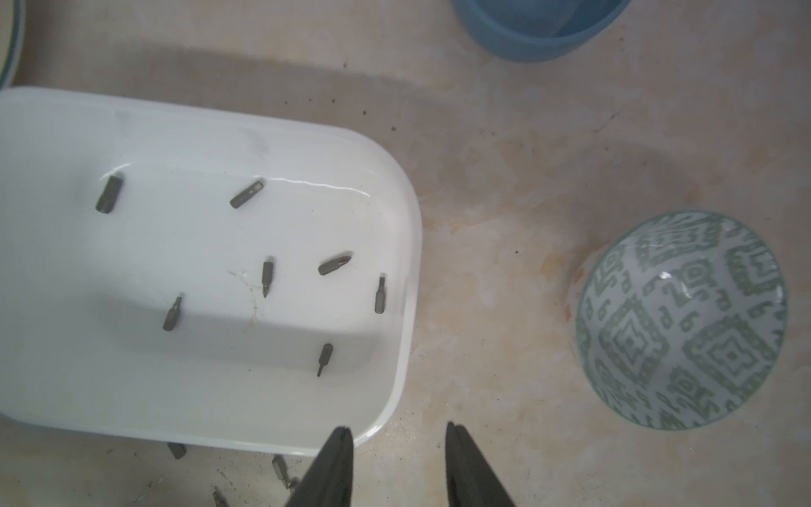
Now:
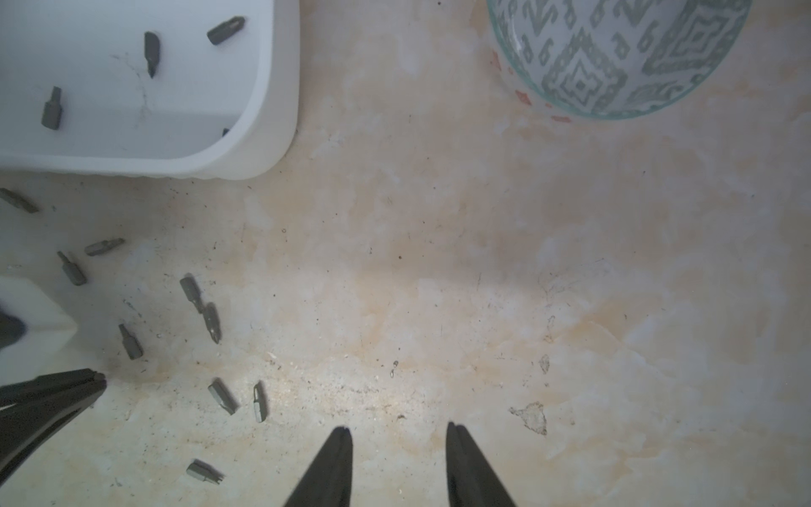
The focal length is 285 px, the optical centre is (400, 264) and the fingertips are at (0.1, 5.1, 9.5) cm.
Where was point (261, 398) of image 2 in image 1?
out of view
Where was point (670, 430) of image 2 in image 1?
out of view
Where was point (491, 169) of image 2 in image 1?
[545, 388]
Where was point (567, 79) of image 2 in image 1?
[619, 333]
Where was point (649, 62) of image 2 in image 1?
[688, 344]
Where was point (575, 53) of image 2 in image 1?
[627, 312]
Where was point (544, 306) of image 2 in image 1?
[580, 499]
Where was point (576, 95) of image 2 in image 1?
[626, 351]
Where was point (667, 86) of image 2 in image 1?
[702, 390]
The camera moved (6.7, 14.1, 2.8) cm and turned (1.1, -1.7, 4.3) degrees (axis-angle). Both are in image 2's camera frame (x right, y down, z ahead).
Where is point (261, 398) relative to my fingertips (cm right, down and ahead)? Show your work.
Match in image 1: out of view, so can't triangulate
Estimated depth ~ 19.9 cm
Right of the camera ~ -9.7 cm
Down from the camera ~ 8.8 cm
Offset = (right, down, depth) - fingertips = (-9.7, 8.8, 19.9) - (0.1, 5.1, 9.5) = (-9.8, 3.7, 10.4) cm
Is that point where the fingertips would close? no
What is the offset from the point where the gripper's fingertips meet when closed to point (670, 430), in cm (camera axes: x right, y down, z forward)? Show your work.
Match in image 1: out of view, so can't triangulate
Estimated depth ~ 19.5 cm
Right of the camera ~ 18.6 cm
Down from the camera ~ 10.6 cm
Offset = (right, down, depth) - fingertips = (18.6, 10.6, 19.5) - (0.1, 5.1, 9.5) = (18.5, 5.5, 10.0) cm
Is that point where the fingertips would close? no
